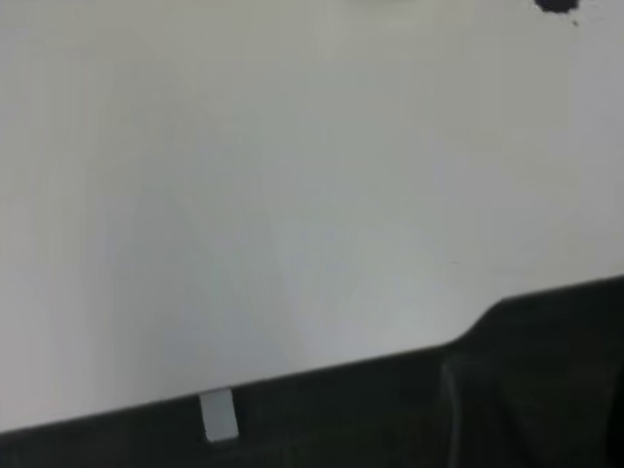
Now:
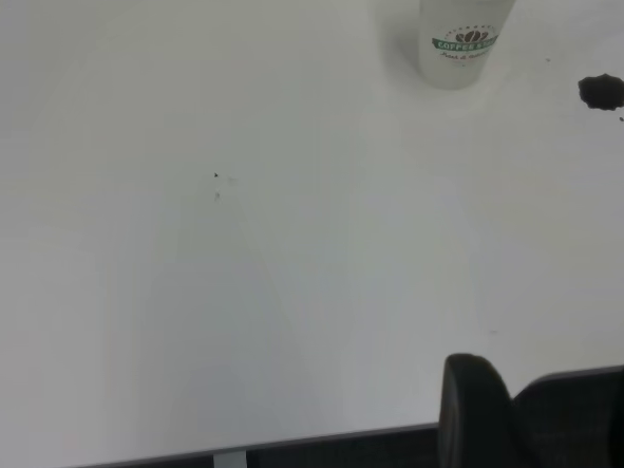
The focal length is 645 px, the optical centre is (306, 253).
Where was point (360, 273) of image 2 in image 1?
[323, 207]
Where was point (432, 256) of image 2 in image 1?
[393, 183]
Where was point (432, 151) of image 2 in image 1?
[386, 72]
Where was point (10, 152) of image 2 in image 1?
out of view
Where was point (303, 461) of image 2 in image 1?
hidden
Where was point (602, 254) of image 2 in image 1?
[556, 167]
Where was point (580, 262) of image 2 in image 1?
[535, 178]
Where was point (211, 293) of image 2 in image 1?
[178, 240]
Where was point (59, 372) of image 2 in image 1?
[37, 332]
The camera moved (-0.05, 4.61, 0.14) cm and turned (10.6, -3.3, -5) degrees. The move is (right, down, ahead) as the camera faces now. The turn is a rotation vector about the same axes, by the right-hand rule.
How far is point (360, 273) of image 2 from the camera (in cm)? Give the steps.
In image 1: (323, 207)
Lens distortion: small
Corrected for the turn = (323, 207) rotated by (-10.6, 3.3, 5) degrees = (359, 330)
Shift in y = 330 - 273 = 57 px
Pixels from centre = 330 - 253 = 77 px
Depth = (focal length * move down - pixels from centre * move ahead) / shift = (645 * 4.61 - 77 * 0.14) / 57 = (2973.45 - 10.78) / 57 = 2962.67 / 57 = 52.0 cm
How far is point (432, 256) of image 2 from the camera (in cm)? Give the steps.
In image 1: (393, 183)
Lens distortion: small
Corrected for the turn = (393, 183) rotated by (-10.6, 3.3, 5) degrees = (432, 312)
Shift in y = 312 - 256 = 56 px
Pixels from centre = 312 - 253 = 59 px
Depth = (focal length * move down - pixels from centre * move ahead) / shift = (645 * 4.61 - 59 * 0.14) / 56 = (2973.45 - 8.26) / 56 = 2965.19 / 56 = 52.9 cm
